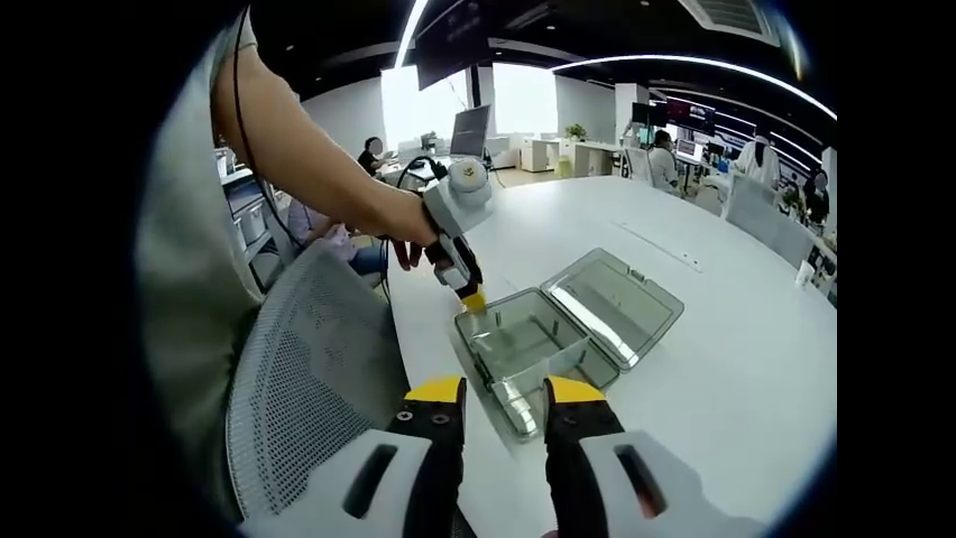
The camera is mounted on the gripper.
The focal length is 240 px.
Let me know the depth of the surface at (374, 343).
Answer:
28.1 cm
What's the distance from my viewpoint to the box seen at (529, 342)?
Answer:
29.3 cm
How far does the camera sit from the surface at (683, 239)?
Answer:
50.4 cm
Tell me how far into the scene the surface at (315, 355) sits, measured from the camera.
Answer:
17.7 cm
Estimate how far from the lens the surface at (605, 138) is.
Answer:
448.5 cm
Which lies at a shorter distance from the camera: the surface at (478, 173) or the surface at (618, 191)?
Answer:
the surface at (478, 173)
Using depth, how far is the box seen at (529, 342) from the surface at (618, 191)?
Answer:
86.7 cm
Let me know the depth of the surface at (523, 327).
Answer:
31.5 cm
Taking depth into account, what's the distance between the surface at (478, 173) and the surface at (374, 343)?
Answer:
25.3 cm
